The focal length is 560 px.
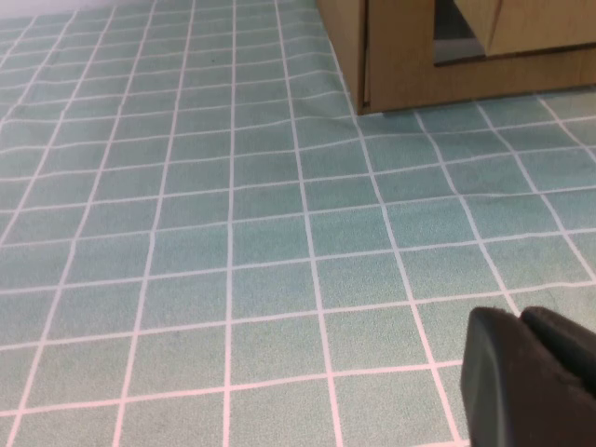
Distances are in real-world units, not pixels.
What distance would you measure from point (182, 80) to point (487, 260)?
0.322 meters

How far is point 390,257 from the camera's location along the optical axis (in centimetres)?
31.5

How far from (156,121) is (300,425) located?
0.294 m

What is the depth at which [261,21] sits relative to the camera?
0.599m

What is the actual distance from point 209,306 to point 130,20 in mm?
455

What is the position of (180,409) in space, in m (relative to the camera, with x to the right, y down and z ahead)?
(-0.050, 0.079, 0.252)

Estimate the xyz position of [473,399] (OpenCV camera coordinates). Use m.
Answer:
(0.035, 0.033, 0.110)

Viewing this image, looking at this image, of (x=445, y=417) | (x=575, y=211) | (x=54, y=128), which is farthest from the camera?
(x=54, y=128)

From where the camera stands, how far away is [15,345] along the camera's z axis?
0.940 feet

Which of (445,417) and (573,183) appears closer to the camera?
(445,417)

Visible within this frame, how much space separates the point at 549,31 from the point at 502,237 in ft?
0.379

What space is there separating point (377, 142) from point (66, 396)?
0.852 feet

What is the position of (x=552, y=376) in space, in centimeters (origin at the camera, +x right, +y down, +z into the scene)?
(4.1, 2.3, 8.9)

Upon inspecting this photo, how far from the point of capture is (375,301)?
291 millimetres

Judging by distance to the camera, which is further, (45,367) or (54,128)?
(54,128)

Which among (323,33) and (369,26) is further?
(323,33)

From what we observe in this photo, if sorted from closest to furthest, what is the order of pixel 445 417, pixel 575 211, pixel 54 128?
pixel 445 417 < pixel 575 211 < pixel 54 128

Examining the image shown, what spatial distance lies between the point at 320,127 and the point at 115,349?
0.229 metres

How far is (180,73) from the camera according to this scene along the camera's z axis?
1.703 feet

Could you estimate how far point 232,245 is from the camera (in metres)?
0.333

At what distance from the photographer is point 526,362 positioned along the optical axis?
93 mm

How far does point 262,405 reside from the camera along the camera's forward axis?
250 millimetres

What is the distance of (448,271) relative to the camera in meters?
0.304
